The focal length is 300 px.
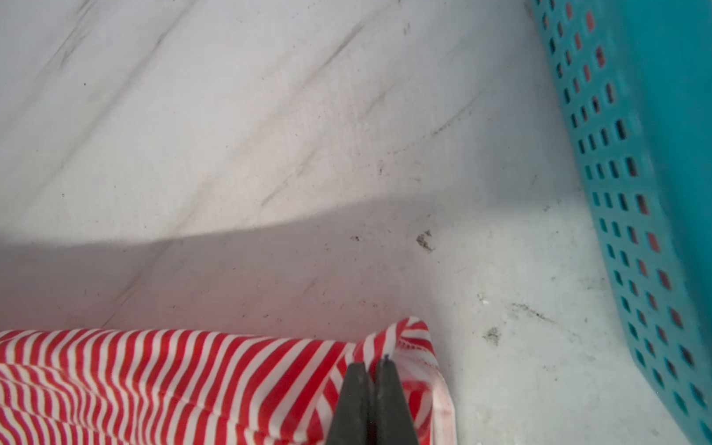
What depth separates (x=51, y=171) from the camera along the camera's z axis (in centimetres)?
21.0

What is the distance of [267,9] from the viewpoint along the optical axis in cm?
17.3

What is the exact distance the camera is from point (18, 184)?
21.6cm

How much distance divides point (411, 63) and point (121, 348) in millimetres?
227

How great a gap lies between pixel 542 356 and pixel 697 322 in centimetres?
8.4

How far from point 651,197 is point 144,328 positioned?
0.840 feet

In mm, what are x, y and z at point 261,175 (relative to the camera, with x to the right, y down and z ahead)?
(-55, -26, 177)

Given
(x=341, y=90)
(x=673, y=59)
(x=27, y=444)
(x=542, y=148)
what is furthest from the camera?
(x=27, y=444)

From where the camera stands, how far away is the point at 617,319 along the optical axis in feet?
0.455

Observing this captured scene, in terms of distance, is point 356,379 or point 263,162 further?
point 263,162

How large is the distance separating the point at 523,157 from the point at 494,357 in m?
0.097

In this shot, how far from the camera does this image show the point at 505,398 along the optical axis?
152mm

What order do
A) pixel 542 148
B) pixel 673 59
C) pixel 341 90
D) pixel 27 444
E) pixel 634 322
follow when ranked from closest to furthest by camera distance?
pixel 673 59 → pixel 634 322 → pixel 542 148 → pixel 341 90 → pixel 27 444

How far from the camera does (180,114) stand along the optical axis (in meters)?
0.187

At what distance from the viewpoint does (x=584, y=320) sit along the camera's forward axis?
0.142m

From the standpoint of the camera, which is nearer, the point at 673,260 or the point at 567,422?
the point at 673,260

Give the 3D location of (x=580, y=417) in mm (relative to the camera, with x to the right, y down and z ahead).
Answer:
(110, 89, 144)

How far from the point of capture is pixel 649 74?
0.220ft

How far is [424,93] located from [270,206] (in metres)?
0.105

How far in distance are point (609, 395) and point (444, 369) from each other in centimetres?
7.8

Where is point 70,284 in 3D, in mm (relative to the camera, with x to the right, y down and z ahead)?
(-192, 38, 209)

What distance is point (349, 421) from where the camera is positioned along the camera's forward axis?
0.071m

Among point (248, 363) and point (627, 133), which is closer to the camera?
point (627, 133)
